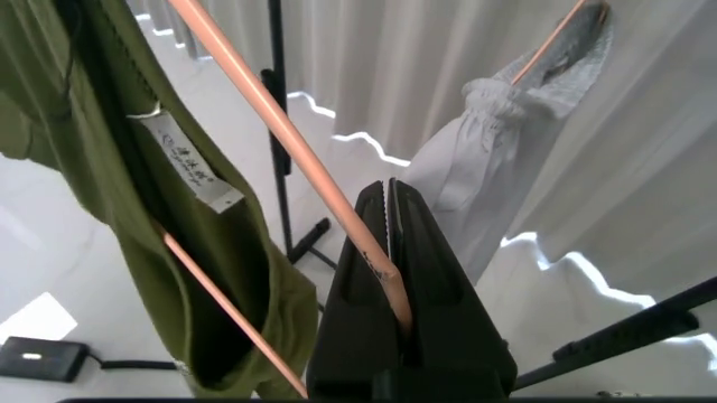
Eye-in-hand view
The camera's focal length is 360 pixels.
Query: What's the z-distance of the surface at (643, 268) from the camera? (Unit: centimetres) Tell me briefly.
Result: 115.9 cm, roughly.
Query: How far does the camera sit from the surface at (551, 344)? (Unit: centimetres) Tell me briefly.
Result: The camera is 116.6 cm from the surface at (551, 344).
Query: Is the surface at (582, 383) farther from the camera than the surface at (599, 129)? (yes/no)
Result: Yes
Query: For this image, is the surface at (143, 384) less than 50 cm away from the camera? (yes/no)
Result: No
